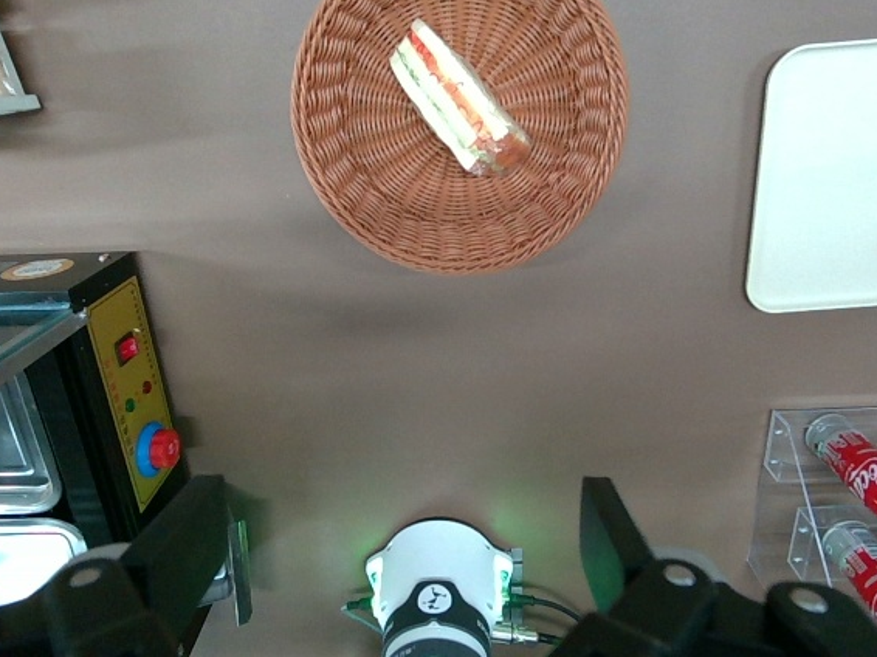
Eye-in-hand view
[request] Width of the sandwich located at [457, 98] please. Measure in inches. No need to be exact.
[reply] Roughly 2 inches
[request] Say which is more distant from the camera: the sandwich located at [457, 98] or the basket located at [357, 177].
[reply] The basket
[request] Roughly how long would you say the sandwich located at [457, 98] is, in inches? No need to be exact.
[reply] Roughly 6 inches
